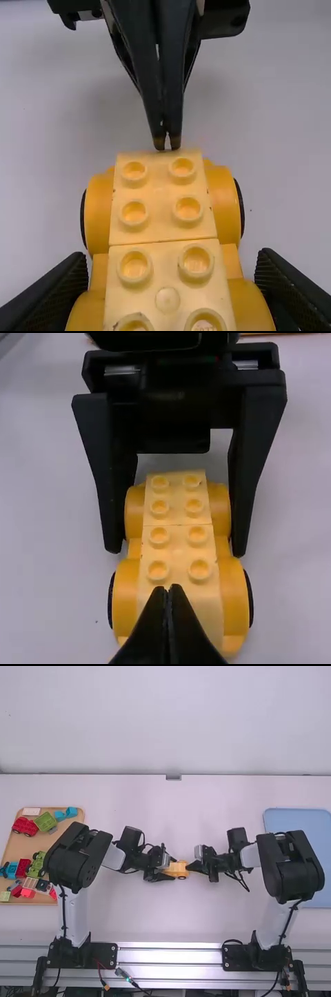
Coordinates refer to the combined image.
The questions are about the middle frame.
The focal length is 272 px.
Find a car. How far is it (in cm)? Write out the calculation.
Pixel: (177, 540)
Endpoints: (126, 554), (242, 566)
Size in the image = sqrt((242 - 126)^2 + (566 - 554)^2) = 117 px
Real size: about 5.2 cm
Distance from the camera = focal length * real size / size in the image = 272 * 5.2 / 117 = 12.1 cm
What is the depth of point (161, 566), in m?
0.11
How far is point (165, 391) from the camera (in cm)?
12.6
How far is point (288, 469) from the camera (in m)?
0.20
